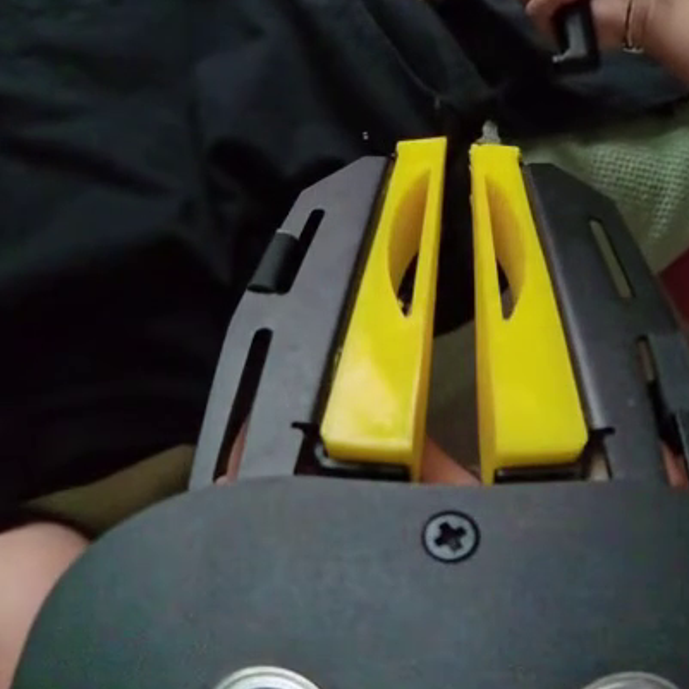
Would the point at (103, 189) be more than 6.1 inches from the camera in this shot? Write 1 for yes and 0 for no.
1
Which of the point at (657, 103) and the point at (55, 222) is at the front, depth-wise?
The point at (55, 222)
Could you check if the point at (133, 212) is closer to the camera than 7 inches? Write 1 for yes and 0 for no.
0
Give me the range from the camera to the point at (122, 191). (Unit: inches)
~10.5 inches
Report the depth value at the point at (212, 158). (Unit: inches)
~10.8 inches
How far is the point at (93, 246) from where the picture was taken? (Unit: inches)
~9.9 inches
